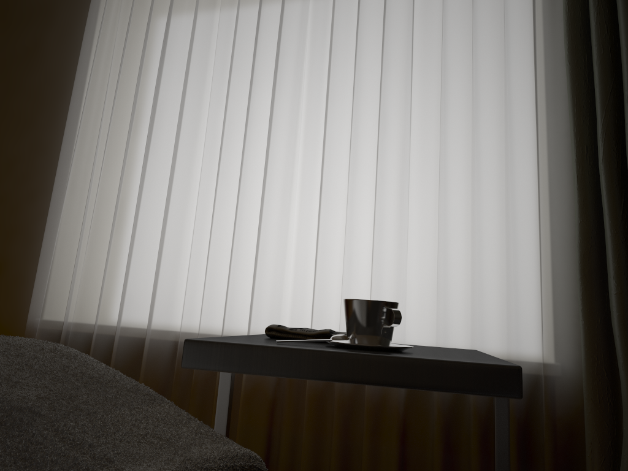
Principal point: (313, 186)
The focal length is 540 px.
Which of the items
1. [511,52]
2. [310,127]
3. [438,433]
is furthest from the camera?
[310,127]

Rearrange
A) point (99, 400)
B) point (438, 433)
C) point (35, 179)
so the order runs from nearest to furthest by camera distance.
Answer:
point (99, 400)
point (438, 433)
point (35, 179)

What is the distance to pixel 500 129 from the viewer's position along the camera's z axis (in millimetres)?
1889

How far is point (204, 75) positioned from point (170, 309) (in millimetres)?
984

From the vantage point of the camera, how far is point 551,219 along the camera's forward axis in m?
1.74

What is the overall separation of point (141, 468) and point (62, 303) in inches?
81.5

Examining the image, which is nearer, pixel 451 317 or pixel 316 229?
pixel 451 317

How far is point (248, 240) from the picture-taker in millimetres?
2088

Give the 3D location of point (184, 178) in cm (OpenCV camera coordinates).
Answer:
(-53, -4, 222)

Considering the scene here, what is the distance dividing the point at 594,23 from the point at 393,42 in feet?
2.30

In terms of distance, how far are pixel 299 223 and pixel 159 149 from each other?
28.9 inches

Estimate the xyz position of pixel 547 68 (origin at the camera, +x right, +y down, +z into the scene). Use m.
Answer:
(0.81, -0.41, 1.87)

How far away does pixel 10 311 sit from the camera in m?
2.46

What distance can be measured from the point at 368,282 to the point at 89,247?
119 cm

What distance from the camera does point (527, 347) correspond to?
170cm

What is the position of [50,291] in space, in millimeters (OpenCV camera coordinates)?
(-1111, 442, 2284)

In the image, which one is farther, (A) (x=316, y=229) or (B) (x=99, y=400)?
(A) (x=316, y=229)

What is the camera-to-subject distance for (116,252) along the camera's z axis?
7.36 ft

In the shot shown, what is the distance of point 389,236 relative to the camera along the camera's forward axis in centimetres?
190

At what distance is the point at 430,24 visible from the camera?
81.4 inches

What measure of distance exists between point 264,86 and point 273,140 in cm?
26

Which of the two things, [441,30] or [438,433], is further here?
[441,30]

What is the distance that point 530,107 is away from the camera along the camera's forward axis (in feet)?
6.19
